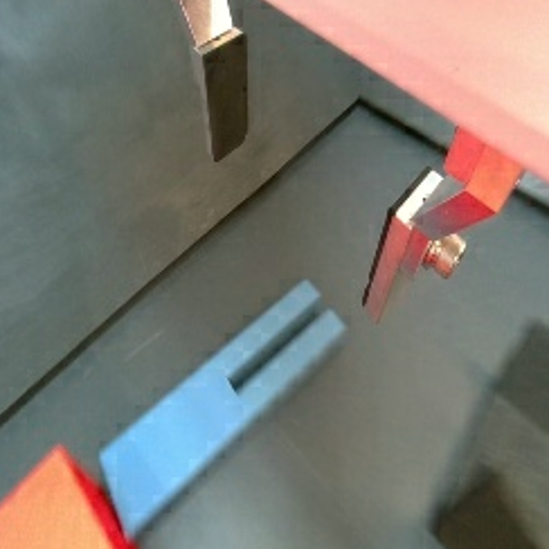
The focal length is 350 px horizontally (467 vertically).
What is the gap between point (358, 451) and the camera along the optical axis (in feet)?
0.67

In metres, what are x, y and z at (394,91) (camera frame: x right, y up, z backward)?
(0.121, 0.138, -0.354)

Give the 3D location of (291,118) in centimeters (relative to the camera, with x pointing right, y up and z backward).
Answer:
(1.5, 10.7, -32.3)

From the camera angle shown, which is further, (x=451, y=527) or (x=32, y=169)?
(x=32, y=169)

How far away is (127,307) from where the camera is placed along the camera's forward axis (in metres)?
0.25

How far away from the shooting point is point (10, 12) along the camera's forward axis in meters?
0.21

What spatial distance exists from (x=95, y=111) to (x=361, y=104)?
25.9 centimetres

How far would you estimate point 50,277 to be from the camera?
225mm

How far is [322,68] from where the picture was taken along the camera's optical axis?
0.34 meters

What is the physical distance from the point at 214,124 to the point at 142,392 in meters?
0.15

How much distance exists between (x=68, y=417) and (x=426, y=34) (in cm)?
24.0

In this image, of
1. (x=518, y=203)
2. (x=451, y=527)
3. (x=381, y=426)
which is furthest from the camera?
(x=518, y=203)

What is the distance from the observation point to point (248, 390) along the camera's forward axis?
0.677ft

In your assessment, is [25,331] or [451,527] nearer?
[451,527]

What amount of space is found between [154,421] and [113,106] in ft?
0.54

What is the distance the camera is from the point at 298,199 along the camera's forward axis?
1.012 ft

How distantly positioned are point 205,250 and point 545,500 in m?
0.24

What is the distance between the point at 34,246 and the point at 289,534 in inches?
7.90

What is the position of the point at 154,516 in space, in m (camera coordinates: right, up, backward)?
(-0.063, -0.094, -0.180)

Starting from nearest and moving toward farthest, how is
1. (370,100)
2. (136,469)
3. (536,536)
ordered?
(536,536) → (136,469) → (370,100)

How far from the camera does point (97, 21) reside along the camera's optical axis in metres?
0.24

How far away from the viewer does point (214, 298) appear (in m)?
0.26
